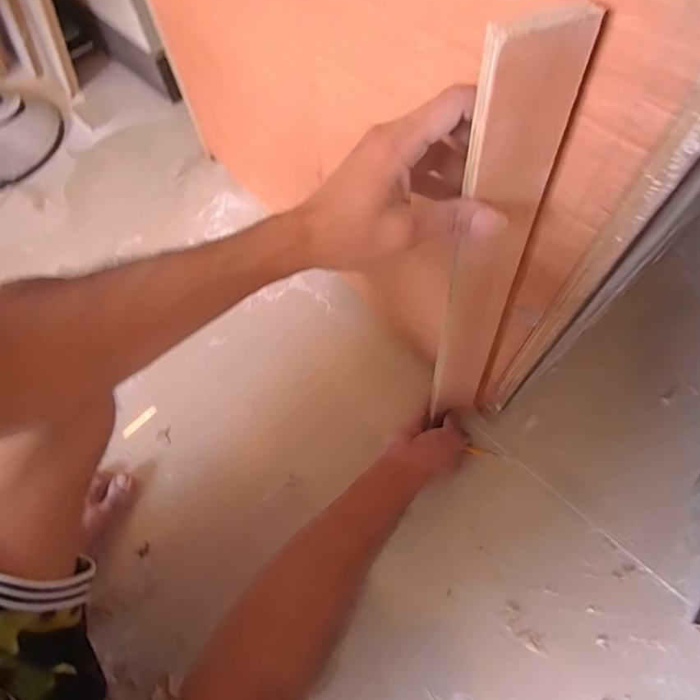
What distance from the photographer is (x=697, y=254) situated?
29.56 inches

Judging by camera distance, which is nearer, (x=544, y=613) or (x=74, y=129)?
(x=544, y=613)

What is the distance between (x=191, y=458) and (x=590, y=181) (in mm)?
586

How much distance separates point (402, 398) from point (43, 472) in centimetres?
46.2

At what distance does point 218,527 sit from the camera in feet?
2.02

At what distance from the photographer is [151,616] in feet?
1.90

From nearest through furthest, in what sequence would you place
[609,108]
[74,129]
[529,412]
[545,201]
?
1. [609,108]
2. [545,201]
3. [529,412]
4. [74,129]

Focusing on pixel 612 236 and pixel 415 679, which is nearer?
pixel 612 236

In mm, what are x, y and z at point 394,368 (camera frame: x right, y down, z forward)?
(69, 27, 724)

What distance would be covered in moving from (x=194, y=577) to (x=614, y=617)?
0.50 m

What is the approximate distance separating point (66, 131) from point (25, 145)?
80mm

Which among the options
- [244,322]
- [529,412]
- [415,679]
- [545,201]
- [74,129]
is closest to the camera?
[545,201]

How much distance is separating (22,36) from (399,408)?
1.12 m

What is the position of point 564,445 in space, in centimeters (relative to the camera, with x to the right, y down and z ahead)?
(29.3, 12.9, 64.9)

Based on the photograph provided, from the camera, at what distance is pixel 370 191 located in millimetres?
278

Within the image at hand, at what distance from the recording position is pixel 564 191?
310mm

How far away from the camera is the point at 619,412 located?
65.8cm

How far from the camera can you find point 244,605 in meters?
0.40

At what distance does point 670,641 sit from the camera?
0.56 meters

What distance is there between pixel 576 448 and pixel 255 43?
2.103ft

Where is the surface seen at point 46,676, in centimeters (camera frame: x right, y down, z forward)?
(-25.2, 27.0, 40.8)

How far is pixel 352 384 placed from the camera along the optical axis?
72.9 cm

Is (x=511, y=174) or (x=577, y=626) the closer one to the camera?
(x=511, y=174)
